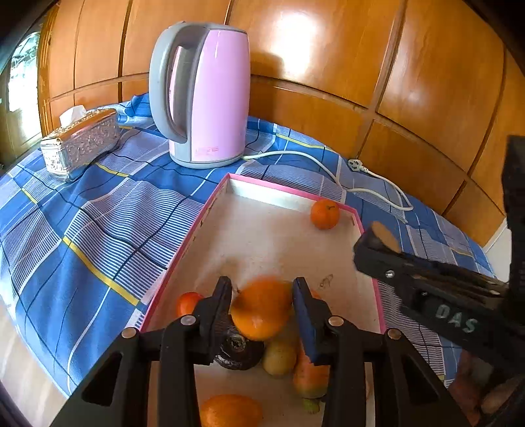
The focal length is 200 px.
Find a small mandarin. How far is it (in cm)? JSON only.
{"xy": [325, 214], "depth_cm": 23.6}
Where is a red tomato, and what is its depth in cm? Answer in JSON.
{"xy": [187, 302], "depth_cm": 12.9}
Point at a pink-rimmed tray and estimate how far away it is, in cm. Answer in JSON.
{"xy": [210, 213], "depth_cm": 21.9}
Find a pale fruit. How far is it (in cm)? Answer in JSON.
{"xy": [279, 358], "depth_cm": 11.7}
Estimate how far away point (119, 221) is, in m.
0.199
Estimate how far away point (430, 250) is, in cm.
29.4
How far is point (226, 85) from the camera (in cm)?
23.2
